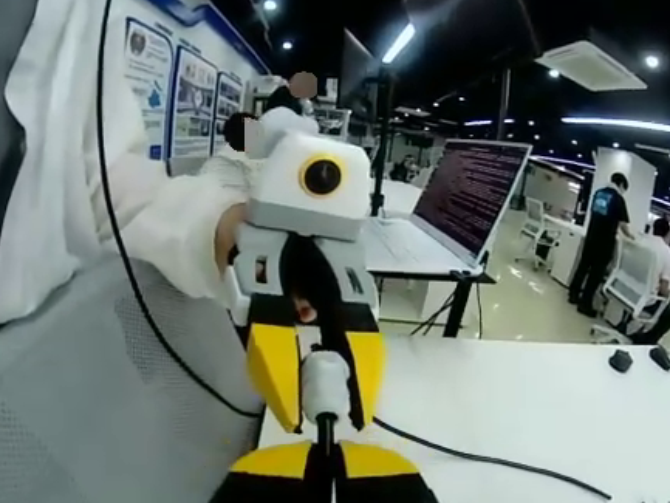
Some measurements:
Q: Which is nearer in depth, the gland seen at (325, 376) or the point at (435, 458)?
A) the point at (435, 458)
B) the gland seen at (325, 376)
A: B
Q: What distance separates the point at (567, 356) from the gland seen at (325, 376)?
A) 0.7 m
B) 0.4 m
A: A
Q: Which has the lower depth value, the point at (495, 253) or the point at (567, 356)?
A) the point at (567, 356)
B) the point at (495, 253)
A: A
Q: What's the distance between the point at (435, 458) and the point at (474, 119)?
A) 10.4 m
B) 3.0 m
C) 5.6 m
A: C
